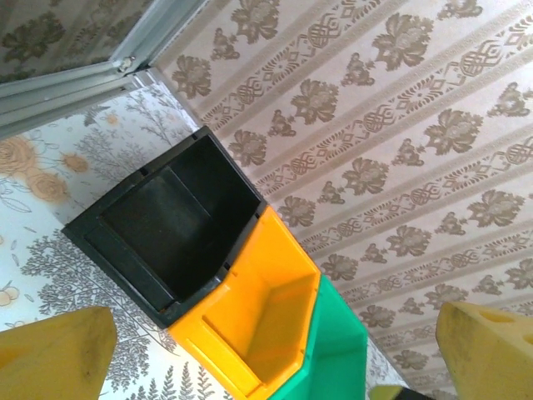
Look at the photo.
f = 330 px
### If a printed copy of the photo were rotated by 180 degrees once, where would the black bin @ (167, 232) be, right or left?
right

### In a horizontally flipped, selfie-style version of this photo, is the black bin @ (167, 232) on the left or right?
right

